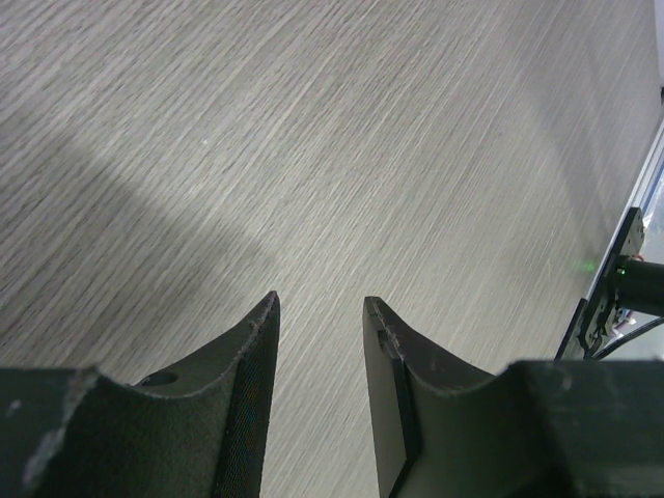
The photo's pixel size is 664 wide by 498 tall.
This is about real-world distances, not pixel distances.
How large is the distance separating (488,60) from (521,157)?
0.085 metres

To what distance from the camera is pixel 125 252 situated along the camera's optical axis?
14.4 centimetres

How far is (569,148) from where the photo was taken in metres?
0.376

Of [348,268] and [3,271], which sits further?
[348,268]

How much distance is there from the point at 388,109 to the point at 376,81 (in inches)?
0.65

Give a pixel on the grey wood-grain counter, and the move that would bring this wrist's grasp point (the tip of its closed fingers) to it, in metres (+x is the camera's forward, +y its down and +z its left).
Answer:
(311, 126), offset (0.038, -0.076, 0.006)

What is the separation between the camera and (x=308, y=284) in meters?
0.201

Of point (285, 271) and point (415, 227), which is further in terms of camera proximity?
point (415, 227)

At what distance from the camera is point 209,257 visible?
0.165 m

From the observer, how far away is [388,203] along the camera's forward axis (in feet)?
0.752

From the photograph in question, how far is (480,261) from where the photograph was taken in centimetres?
30.5

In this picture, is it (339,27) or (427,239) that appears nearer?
(339,27)

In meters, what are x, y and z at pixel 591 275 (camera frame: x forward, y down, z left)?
(0.477, 0.029, -0.306)

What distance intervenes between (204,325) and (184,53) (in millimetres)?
105

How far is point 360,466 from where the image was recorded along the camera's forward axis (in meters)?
0.251

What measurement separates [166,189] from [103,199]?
22mm

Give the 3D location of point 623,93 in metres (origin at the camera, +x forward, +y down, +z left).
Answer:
(0.447, -0.175, -0.322)

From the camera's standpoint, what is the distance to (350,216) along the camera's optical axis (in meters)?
0.212
